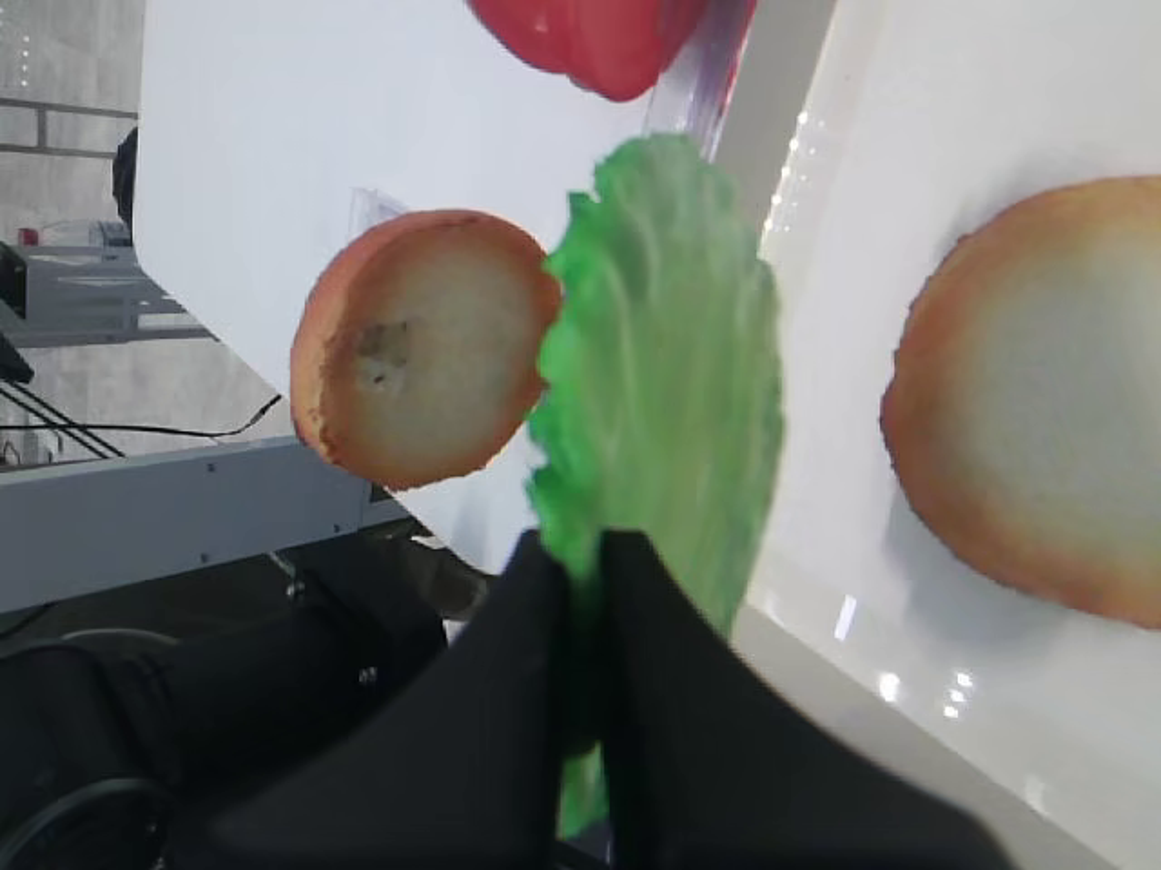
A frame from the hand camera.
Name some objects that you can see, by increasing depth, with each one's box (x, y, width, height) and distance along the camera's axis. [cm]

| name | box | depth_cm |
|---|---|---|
| round bread bun | [882, 176, 279, 451] | 19.9 |
| red tomato | [472, 0, 237, 102] | 22.7 |
| white tray | [735, 0, 426, 868] | 22.8 |
| round bread bun | [290, 210, 271, 279] | 27.0 |
| white tray | [134, 0, 615, 571] | 46.1 |

